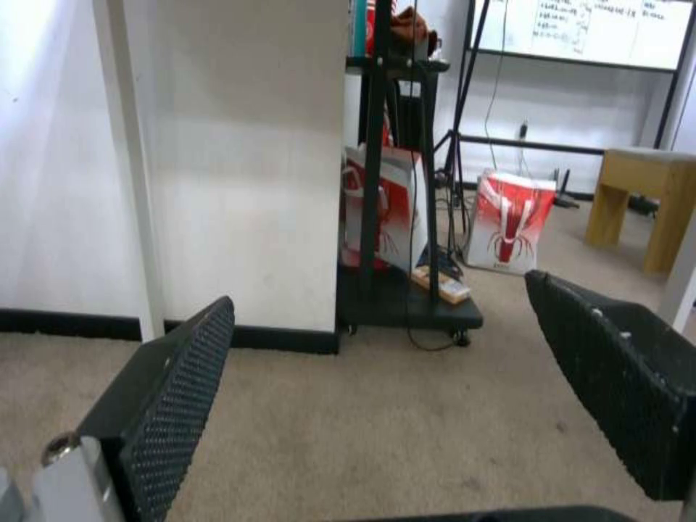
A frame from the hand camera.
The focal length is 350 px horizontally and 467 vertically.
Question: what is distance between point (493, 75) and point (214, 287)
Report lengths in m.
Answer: About 2.565 meters.

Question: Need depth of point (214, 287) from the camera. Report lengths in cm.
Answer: About 87.4 centimeters.

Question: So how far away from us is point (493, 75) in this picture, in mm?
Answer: About 2671 millimeters.

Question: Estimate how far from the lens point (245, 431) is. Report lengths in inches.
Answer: About 27.7 inches.

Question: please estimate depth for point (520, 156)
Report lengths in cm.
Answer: About 280.0 centimeters.

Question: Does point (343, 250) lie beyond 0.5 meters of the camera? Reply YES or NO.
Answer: YES.

